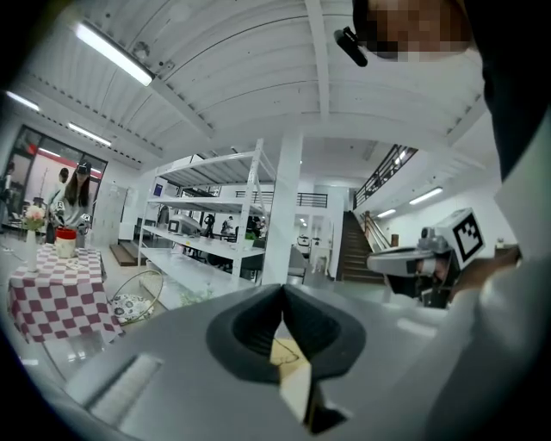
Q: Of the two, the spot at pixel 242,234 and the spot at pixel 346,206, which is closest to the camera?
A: The spot at pixel 242,234
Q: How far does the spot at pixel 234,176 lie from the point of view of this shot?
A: ~154 cm
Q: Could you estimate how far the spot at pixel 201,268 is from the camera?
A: ~154 cm
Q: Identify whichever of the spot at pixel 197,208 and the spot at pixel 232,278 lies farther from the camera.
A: The spot at pixel 197,208
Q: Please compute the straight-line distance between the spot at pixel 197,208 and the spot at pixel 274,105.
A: ~179 cm
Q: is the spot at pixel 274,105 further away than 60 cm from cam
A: Yep
